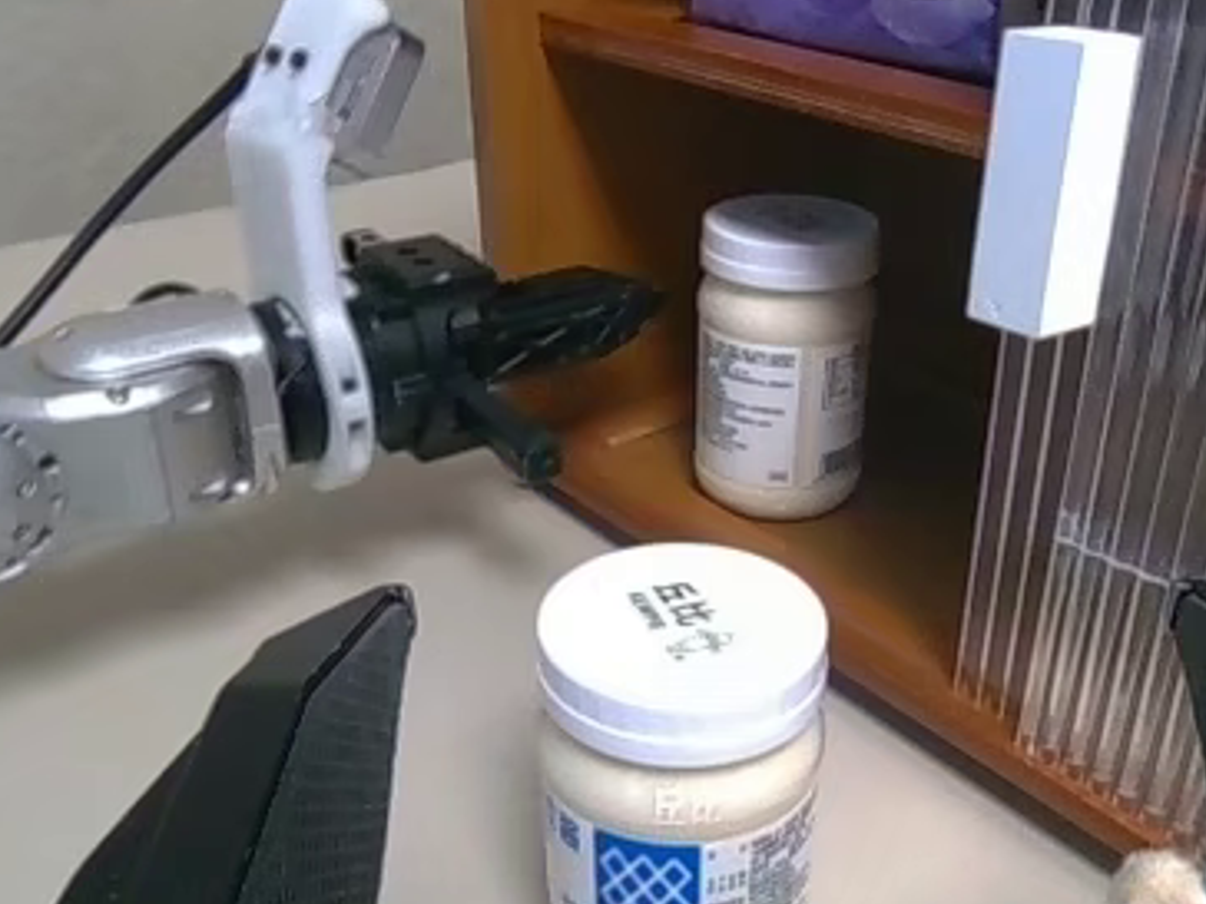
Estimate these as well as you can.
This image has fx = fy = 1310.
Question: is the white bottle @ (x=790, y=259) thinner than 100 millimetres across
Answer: yes

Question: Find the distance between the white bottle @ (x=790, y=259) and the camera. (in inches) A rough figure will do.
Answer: Looks like 14 inches.

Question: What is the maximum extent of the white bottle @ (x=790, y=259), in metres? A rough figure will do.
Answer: About 0.10 metres, I think.

